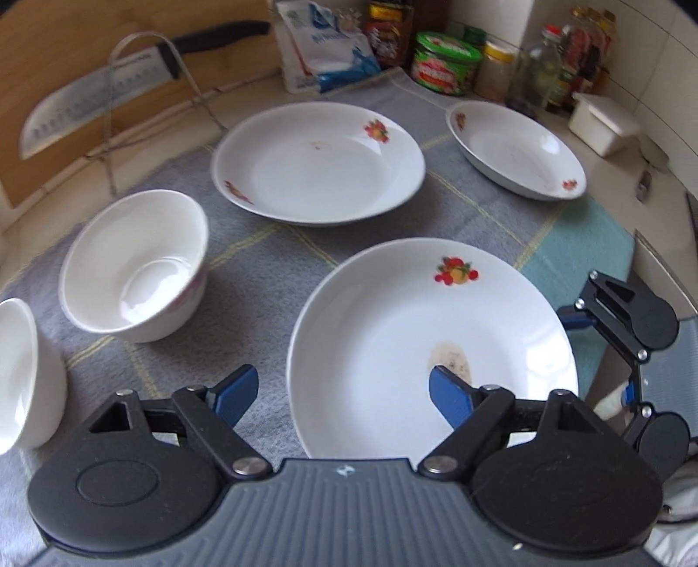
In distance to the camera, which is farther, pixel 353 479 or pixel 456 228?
pixel 456 228

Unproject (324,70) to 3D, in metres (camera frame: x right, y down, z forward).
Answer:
(-0.025, -0.298, 0.364)

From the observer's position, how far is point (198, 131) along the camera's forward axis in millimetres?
328

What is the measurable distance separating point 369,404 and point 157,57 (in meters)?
0.366

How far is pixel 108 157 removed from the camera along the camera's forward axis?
1.002 ft

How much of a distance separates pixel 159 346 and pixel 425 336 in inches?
7.02

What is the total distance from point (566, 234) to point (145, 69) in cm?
46.4

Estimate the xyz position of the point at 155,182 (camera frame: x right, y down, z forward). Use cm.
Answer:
(-19.1, -11.1, 27.7)

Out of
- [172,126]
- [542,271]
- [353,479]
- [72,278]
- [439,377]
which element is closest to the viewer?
[353,479]

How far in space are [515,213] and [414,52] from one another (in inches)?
14.01

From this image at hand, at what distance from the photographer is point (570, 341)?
21.4 cm

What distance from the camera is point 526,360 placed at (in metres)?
0.194

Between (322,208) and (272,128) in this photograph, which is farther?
(272,128)

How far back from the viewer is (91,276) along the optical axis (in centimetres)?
17.9

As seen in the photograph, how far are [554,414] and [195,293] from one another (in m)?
0.185

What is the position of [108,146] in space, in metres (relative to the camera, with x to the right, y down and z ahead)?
(-0.241, -0.150, 0.244)

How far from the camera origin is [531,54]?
12.75 inches

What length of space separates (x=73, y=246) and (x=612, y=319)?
14.76 inches

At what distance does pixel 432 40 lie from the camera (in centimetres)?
36.4

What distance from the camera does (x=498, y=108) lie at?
34.3cm

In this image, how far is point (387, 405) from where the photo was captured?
0.181 meters

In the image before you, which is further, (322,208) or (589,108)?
(589,108)

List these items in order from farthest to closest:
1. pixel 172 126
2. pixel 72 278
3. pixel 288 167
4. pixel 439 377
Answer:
pixel 172 126 → pixel 288 167 → pixel 72 278 → pixel 439 377
